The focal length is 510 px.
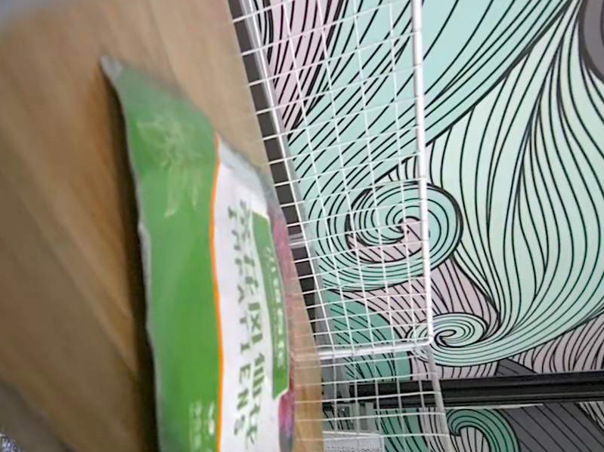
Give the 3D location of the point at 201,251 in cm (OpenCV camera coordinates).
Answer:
(-2.1, 0.5, 10.3)

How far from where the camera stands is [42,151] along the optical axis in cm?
6.6

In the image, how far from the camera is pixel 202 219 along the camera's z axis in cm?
10.7

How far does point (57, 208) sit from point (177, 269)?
30mm

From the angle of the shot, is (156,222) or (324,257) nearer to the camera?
(156,222)

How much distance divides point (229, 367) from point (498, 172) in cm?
47.5

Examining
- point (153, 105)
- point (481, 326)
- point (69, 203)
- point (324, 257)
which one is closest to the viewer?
point (69, 203)

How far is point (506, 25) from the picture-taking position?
440 mm

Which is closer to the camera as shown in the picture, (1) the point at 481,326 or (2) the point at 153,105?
(2) the point at 153,105

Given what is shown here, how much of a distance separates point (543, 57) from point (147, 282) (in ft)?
1.45

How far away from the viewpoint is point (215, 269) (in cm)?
10.8

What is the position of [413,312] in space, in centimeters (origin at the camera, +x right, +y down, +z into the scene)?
(13.3, 10.8, 70.1)

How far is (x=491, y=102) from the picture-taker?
0.48 metres

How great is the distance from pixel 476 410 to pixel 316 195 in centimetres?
45.7

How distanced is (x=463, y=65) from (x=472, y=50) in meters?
0.01

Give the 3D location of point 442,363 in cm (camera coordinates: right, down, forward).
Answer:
(19.0, 18.9, 78.6)

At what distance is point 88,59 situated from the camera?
8.4 centimetres

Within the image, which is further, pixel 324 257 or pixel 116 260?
pixel 324 257

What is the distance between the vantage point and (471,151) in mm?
520

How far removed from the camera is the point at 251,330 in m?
0.13

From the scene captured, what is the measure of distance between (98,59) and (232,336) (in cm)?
6.1

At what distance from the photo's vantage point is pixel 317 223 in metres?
0.58

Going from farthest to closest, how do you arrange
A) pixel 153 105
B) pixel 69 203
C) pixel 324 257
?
pixel 324 257 → pixel 153 105 → pixel 69 203
